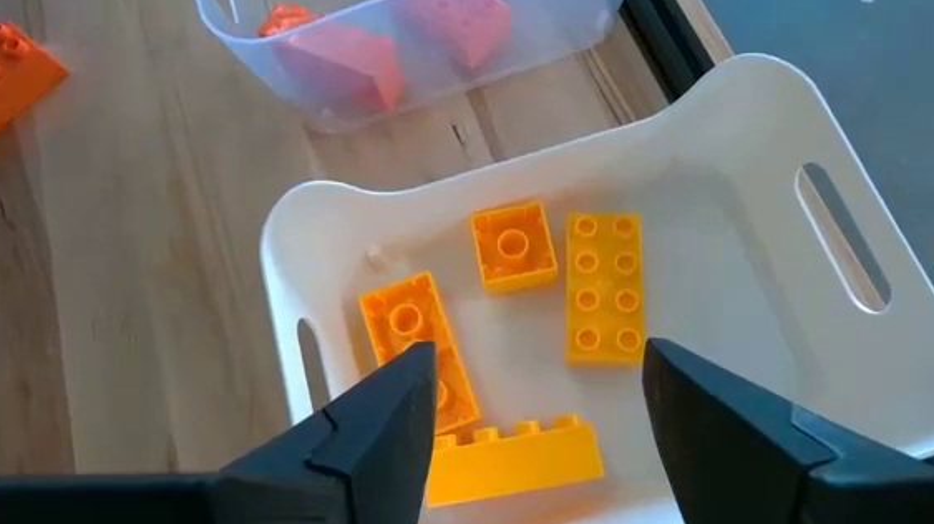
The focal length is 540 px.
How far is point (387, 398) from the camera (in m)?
0.079
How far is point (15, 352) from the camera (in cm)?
25.4
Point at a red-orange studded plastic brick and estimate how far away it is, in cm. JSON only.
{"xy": [7, 72], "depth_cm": 27.9}
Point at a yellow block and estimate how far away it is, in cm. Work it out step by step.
Position in the image: (604, 236)
Endpoints: (605, 214), (605, 362)
Span in pixels = 362 - 214 = 148 px
True span: about 6.3 cm
Distance from the camera = focal length * true span / span in pixels = 540 * 6.3 / 148 = 23.0 cm
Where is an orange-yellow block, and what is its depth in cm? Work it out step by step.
Position in the image: (486, 468)
Endpoints: (507, 438), (516, 494)
Span in pixels = sqrt((516 - 507)^2 + (494 - 438)^2) = 57 px
True span: about 2.0 cm
Distance from the camera = focal length * true span / span in pixels = 540 * 2.0 / 57 = 18.9 cm
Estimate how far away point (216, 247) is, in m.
0.268
